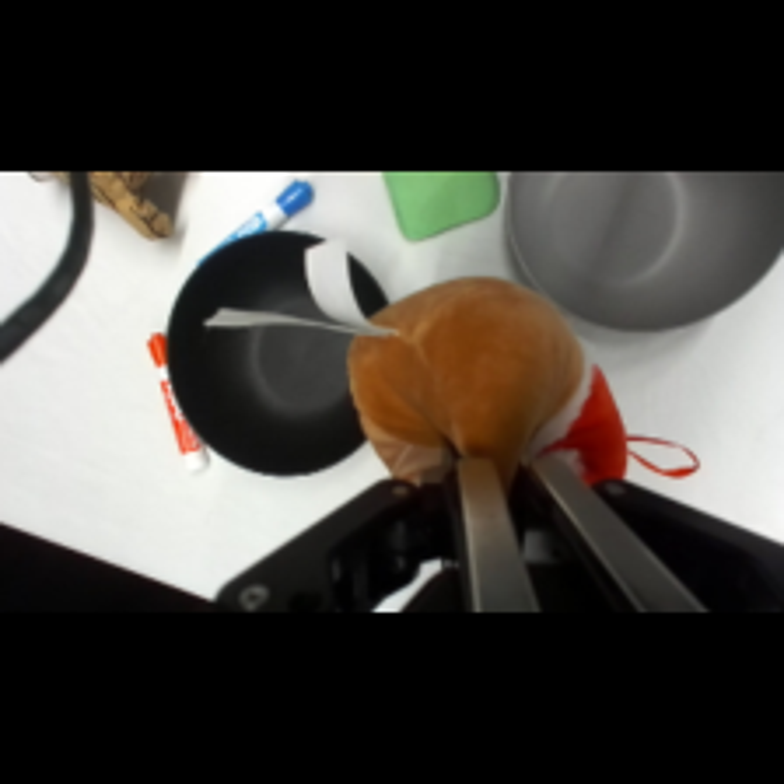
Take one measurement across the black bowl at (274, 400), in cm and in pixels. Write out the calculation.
Physical size ≈ 17.3 cm
Opposite edges: (240, 241), (279, 473)
Apparent size = √((279 − 240)² + (473 − 241)²) = 235 px
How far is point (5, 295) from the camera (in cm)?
39.1
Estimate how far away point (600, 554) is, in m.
0.08
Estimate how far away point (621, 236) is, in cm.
31.9
